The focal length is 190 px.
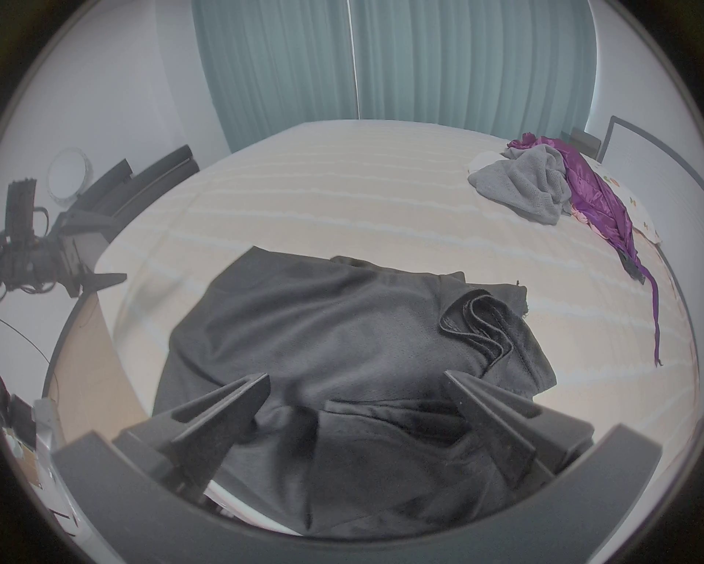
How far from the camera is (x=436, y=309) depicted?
0.143 meters

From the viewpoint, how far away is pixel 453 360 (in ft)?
0.377

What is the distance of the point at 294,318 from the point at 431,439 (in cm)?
12.3

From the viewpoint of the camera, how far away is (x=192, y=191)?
1.463 feet

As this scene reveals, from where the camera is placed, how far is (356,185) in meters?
0.315

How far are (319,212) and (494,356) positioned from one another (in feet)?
0.879

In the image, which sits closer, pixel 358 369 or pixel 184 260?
pixel 358 369

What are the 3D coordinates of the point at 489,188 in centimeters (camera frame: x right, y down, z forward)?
(23.8, -16.1, 26.4)

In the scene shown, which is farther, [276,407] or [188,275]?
[188,275]

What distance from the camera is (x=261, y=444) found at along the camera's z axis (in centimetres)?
9.1

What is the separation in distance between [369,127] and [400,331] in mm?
986

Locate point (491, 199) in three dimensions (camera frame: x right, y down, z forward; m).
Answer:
(0.241, -0.144, 0.267)

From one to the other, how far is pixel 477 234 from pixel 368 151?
39.0 centimetres

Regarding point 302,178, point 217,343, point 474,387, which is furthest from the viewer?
point 302,178

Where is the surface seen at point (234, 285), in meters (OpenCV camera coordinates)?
(-0.119, 0.003, 0.174)

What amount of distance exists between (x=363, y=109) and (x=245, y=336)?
5.492 ft

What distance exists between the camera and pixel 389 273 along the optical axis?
17.0cm

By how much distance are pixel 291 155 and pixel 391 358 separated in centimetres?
60.8

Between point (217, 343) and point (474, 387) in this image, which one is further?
point (217, 343)

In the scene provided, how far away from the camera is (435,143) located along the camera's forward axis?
0.510 meters

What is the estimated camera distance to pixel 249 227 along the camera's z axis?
26.5cm

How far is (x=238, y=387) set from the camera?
7.0 centimetres

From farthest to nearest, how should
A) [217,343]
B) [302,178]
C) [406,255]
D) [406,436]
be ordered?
[302,178]
[406,255]
[217,343]
[406,436]
